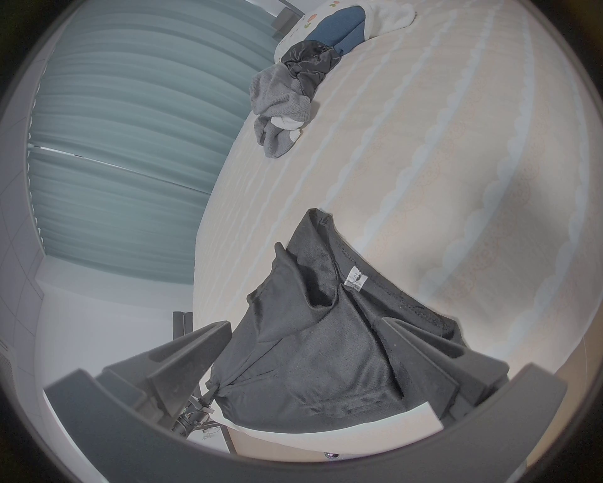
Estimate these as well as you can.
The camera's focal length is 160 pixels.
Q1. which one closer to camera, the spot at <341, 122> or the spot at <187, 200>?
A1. The spot at <341, 122>.

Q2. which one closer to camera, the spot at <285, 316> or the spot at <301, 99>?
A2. The spot at <285, 316>.

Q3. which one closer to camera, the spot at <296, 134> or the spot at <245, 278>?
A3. The spot at <296, 134>.

